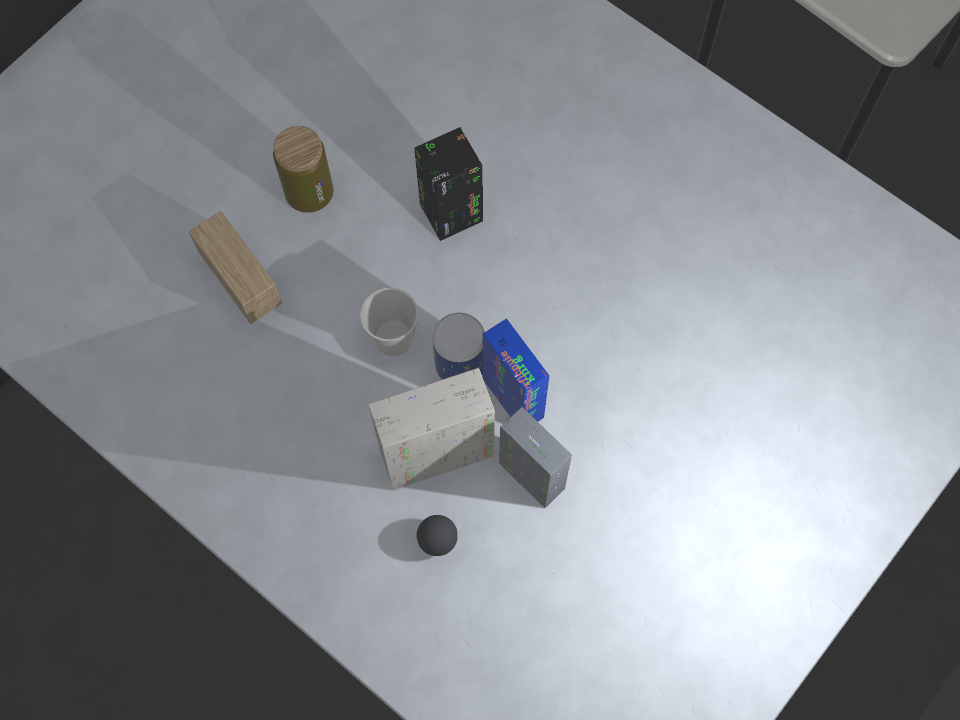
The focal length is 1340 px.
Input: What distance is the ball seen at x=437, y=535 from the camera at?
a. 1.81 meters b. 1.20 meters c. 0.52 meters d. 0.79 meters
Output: a
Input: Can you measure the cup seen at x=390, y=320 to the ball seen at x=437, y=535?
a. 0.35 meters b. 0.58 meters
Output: a
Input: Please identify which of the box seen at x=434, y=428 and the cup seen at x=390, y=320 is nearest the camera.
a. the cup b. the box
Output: b
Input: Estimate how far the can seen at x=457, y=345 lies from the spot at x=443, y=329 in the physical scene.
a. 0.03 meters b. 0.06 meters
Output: a
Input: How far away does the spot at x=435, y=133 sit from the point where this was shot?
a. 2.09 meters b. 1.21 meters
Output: a
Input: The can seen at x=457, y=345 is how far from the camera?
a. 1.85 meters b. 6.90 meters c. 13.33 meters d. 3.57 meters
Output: a
